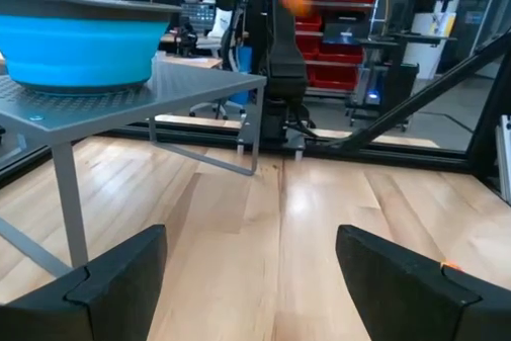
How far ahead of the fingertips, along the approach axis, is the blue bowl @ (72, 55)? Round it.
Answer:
8 in.
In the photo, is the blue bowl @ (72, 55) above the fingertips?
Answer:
Yes.
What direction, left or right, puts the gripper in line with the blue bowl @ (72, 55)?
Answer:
Left.
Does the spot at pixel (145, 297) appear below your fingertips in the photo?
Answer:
Yes.
